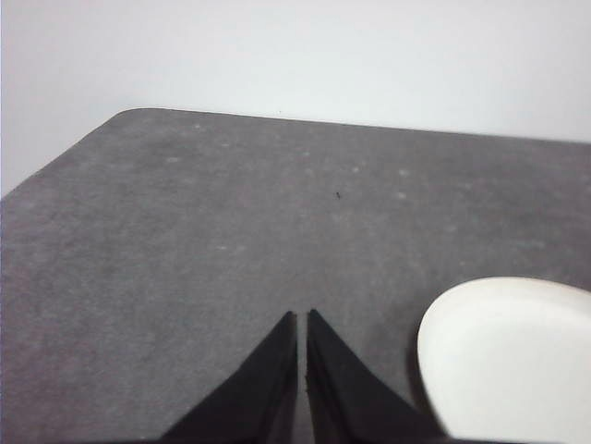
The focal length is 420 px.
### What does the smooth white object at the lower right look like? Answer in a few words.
A plate or shallow dish

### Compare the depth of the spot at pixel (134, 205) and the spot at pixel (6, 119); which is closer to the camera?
the spot at pixel (134, 205)

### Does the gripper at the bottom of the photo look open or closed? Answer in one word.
Closed

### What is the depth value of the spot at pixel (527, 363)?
about 29.1 centimetres

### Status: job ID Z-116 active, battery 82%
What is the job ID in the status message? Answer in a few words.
Z-116

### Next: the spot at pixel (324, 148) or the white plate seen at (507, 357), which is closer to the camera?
the white plate seen at (507, 357)

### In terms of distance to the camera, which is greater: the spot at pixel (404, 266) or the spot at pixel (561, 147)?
the spot at pixel (561, 147)

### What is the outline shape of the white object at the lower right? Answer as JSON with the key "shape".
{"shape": "round"}

